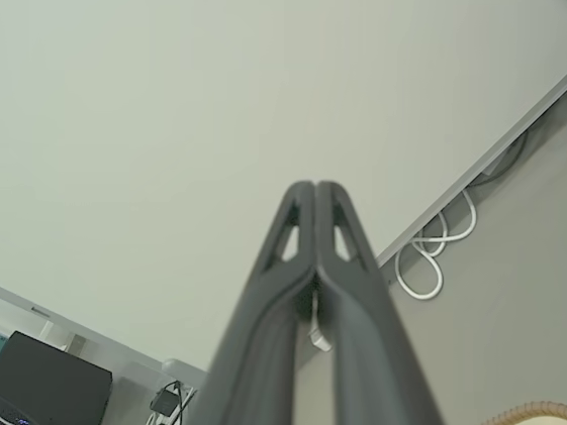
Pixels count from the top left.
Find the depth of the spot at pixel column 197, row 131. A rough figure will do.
Around 74 cm

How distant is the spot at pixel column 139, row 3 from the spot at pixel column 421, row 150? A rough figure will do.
Around 46 cm

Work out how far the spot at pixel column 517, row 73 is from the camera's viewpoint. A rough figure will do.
Around 68 cm

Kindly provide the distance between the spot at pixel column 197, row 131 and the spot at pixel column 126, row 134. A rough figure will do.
Around 10 cm

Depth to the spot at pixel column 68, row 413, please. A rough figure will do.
Around 208 cm

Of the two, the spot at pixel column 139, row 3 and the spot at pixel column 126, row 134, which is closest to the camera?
The spot at pixel column 139, row 3

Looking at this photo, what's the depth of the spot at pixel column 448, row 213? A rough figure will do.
Around 89 cm

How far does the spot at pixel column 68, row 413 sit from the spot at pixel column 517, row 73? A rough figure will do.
Around 210 cm

